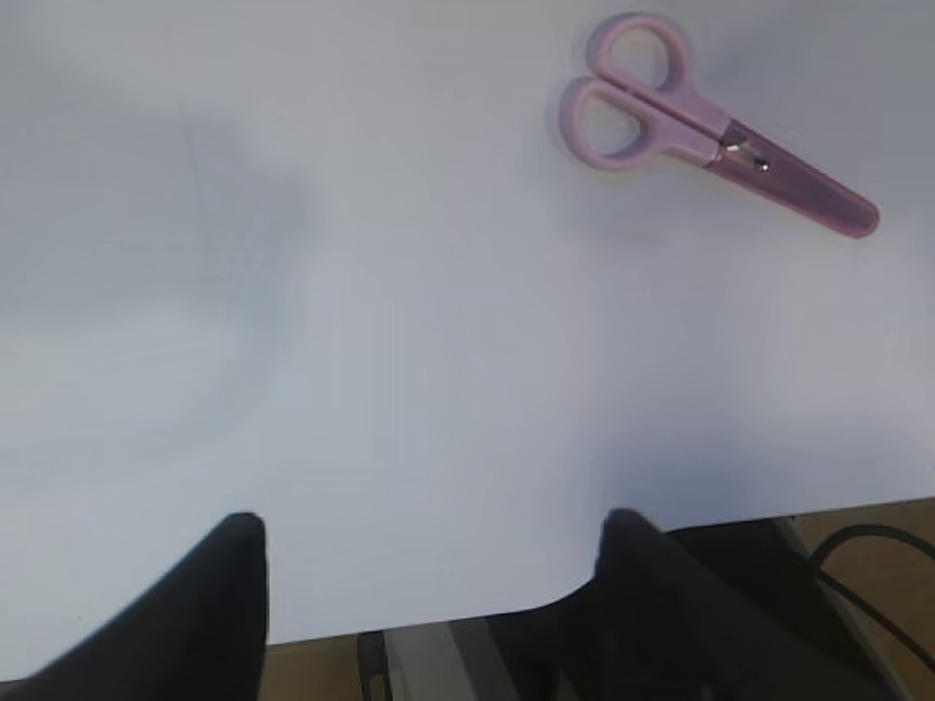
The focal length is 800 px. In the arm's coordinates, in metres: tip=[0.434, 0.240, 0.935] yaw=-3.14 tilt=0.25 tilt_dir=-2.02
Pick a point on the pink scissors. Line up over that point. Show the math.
Pink scissors: at (706, 137)
Going straight down, the gripper lands at: (373, 387)
Gap right in the picture: about 0.117 m
Gap up in the picture: about 0.089 m
Picture right, in the arm's axes = (cos(yaw), sin(yaw)) = (cos(-3.14), sin(-3.14)) = (-1.000, -0.002)
Picture up, in the arm's axes = (-sin(yaw), cos(yaw)) = (0.002, -1.000)
Move = gap right * picture right + gap up * picture up = 0.117 * (-1.000, -0.002) + 0.089 * (0.002, -1.000) = (-0.117, -0.089) m
Goal = tip + move = (0.434, 0.240) + (-0.117, -0.089) = (0.317, 0.151) m
Length of the move = sqrt((-0.117)^2 + (-0.089)^2) = 0.147 m
Lined up before the move (within 0.02 m)? 0.147 >= 0.02, so no
